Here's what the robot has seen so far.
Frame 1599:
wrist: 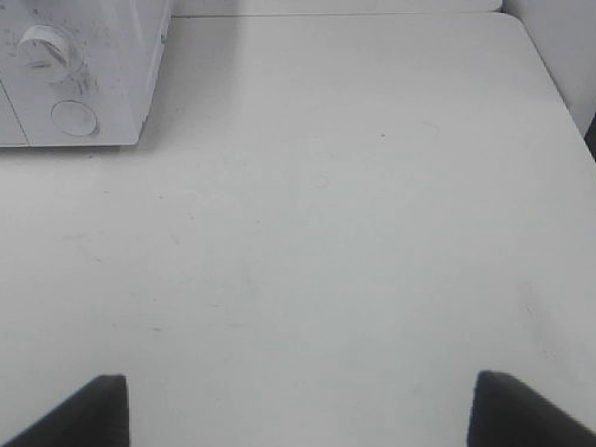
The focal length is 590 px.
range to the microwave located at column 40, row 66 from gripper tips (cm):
40.8
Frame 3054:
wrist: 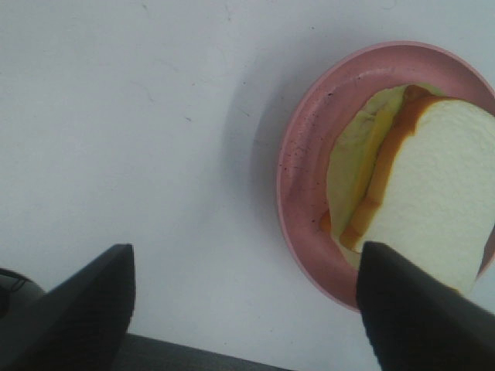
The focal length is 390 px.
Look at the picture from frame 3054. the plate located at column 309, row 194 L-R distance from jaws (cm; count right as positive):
5.4
